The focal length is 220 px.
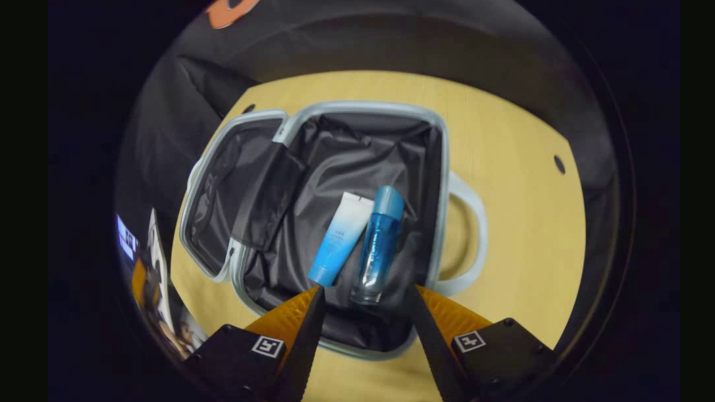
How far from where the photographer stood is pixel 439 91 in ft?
1.445

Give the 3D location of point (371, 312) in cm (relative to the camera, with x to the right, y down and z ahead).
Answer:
(1.7, 15.0, 22.5)

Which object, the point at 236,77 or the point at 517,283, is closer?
the point at 517,283

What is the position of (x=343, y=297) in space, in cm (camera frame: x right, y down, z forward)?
(-1.8, 13.5, 24.4)

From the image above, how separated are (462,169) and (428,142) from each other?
0.367 feet

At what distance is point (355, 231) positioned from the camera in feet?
0.848

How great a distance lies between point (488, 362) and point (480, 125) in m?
0.466

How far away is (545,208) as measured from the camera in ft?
0.938

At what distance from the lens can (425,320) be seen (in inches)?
3.94

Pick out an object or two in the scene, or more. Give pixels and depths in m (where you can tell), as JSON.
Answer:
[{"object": "blue bottle", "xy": [377, 247]}, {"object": "open suitcase", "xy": [338, 181], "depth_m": 0.299}, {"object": "white handle", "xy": [473, 227], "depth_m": 0.299}, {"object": "white-and-blue tube", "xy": [340, 239], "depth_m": 0.256}]

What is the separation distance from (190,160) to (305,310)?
723mm

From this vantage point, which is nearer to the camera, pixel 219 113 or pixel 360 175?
pixel 360 175

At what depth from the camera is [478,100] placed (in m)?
0.412

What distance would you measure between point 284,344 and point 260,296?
0.706 feet

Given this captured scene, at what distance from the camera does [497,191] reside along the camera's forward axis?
1.040 feet

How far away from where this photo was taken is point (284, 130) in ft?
0.965

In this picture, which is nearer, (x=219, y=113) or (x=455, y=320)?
(x=455, y=320)

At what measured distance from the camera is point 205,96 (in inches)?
18.76
